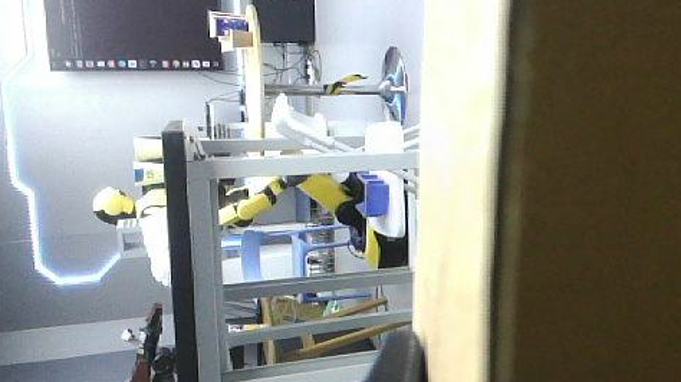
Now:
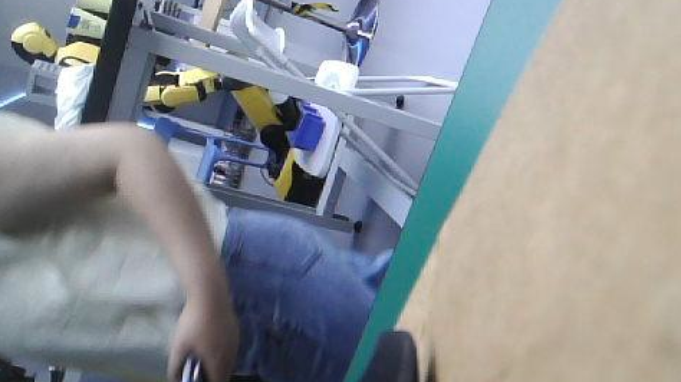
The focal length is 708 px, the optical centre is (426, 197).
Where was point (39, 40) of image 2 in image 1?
[117, 202]
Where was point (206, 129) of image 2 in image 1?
[288, 228]
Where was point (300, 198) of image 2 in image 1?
[393, 262]
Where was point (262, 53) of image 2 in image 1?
[310, 142]
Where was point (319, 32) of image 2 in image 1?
[357, 102]
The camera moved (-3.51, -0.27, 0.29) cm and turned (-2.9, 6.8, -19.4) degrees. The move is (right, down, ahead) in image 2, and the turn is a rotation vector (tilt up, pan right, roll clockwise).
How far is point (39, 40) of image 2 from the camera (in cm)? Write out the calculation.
Same point in image 1: (117, 202)
Lens distortion: small
Corrected for the turn = (117, 202) rotated by (2.9, -6.8, 19.4) degrees = (34, 41)
Parallax in x = 34 - 39 = -5 px, too small to triangulate
Depth by eye: about 414.1 cm
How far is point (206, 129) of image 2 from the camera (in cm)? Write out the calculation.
Same point in image 1: (288, 228)
Lens distortion: small
Corrected for the turn = (288, 228) rotated by (2.9, -6.8, 19.4) degrees = (203, 130)
Parallax in x = 203 - 206 = -3 px, too small to triangulate
Depth by eye: about 415.2 cm
